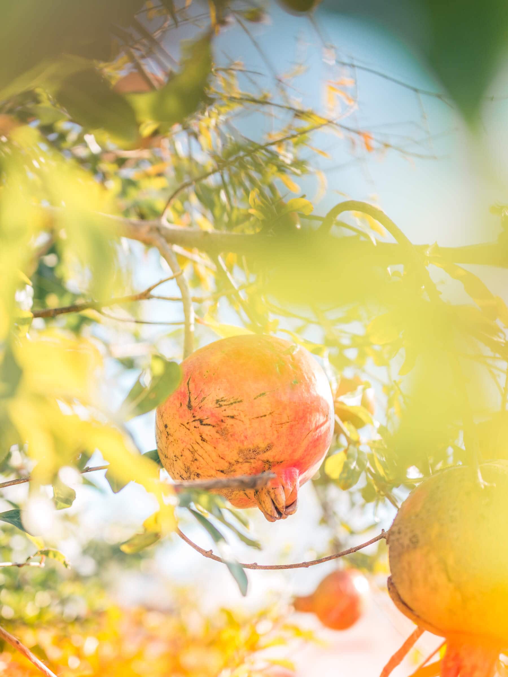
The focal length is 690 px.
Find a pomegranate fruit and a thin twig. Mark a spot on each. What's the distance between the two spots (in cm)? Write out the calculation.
Pomegranate fruit: at (248, 420), depth: about 35.2 cm
Thin twig: at (282, 565), depth: about 34.8 cm
Gap across the image: about 7.5 cm
Depth gap = 35.2 - 34.8 = 0.4 cm
Total distance = sqrt(gap across the image^2 + depth gap^2) = sqrt(7.5^2 + 0.4^2) = 7.5 cm
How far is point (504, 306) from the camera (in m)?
0.397
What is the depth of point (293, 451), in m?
0.364
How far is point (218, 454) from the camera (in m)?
0.356
